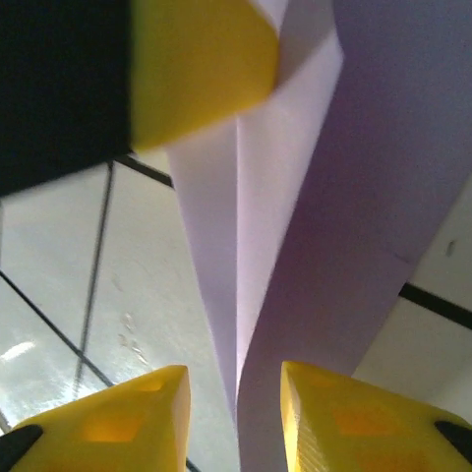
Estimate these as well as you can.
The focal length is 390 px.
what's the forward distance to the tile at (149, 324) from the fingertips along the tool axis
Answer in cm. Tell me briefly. Something like 5.6 centimeters.
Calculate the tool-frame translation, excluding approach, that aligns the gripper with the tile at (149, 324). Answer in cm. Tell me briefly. You'd move 3.2 centimeters left and 2.7 centimeters down.
